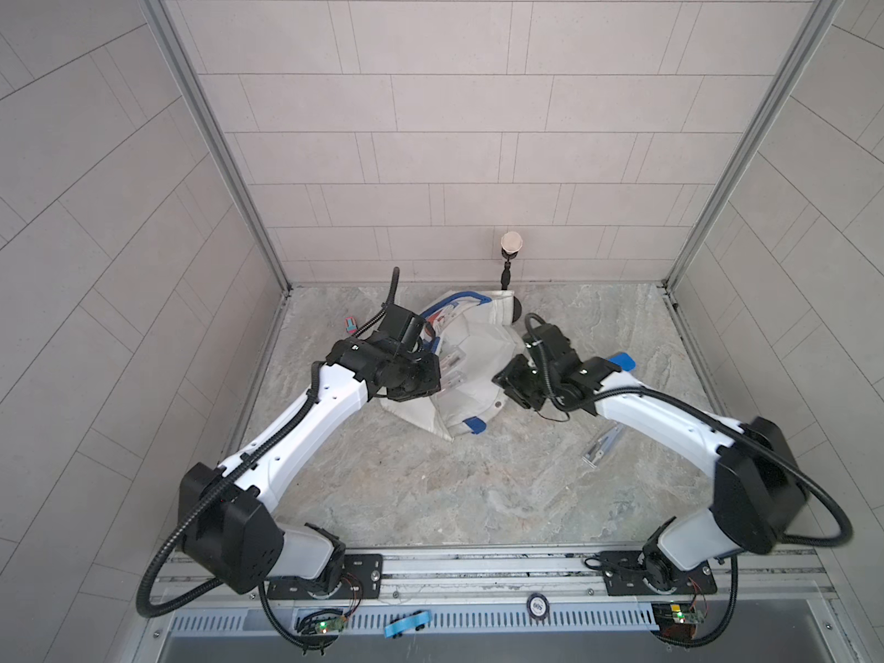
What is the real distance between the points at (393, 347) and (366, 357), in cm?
6.0
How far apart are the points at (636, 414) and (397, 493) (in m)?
0.522
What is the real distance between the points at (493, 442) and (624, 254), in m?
0.672
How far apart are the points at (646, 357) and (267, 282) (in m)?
1.063
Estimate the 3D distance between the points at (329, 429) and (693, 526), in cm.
51.8
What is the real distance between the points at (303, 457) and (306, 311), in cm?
74.9
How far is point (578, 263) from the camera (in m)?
1.213
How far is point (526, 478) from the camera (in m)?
0.860
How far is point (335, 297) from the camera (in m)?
1.187
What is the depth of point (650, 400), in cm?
54.1
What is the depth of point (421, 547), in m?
0.783
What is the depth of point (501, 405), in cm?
89.0
